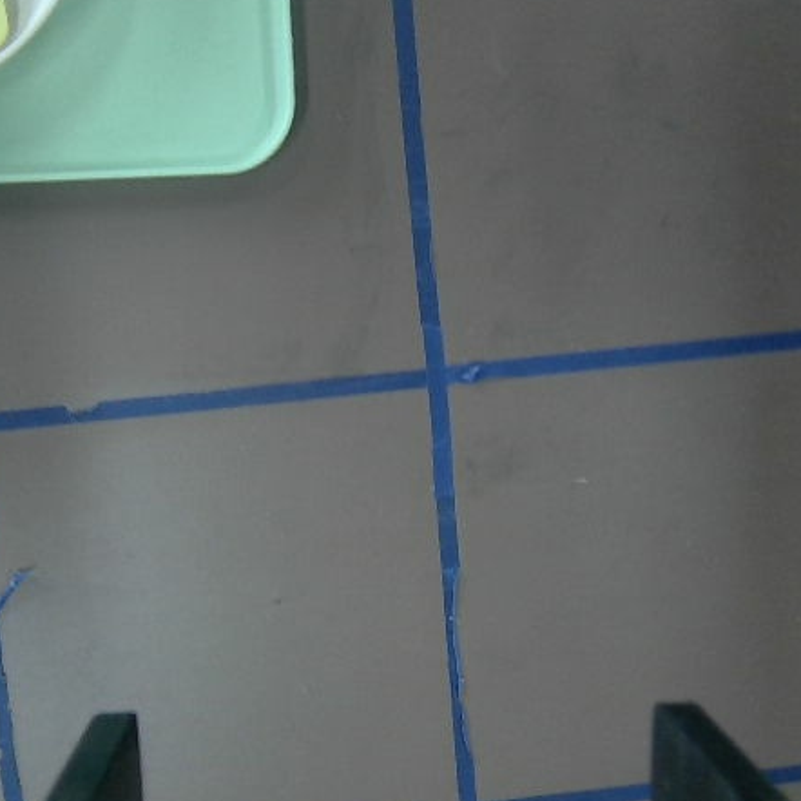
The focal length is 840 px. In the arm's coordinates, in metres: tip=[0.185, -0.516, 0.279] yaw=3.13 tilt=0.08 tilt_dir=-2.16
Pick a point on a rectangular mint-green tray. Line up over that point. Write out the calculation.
Rectangular mint-green tray: pixel (140, 82)
Going straight down, the gripper lands at: (334, 514)
Offset right in the picture ≈ -0.091 m
Offset up in the picture ≈ 0.218 m
Picture right, in the arm's axes = (cos(yaw), sin(yaw)) = (cos(3.13), sin(3.13)) = (-1.000, 0.012)
Picture up, in the arm's axes = (-sin(yaw), cos(yaw)) = (-0.012, -1.000)
Move = offset right · picture right + offset up · picture up = -0.091 · (-1.000, 0.012) + 0.218 · (-0.012, -1.000) = (0.088, -0.219) m
Goal = tip + move = (0.185, -0.516) + (0.088, -0.219) = (0.273, -0.735) m
Length of the move = √(0.088² + (-0.219)²) = 0.236 m
Lined up before the move (within 0.02 m)? 0.236 ≥ 0.02, so no
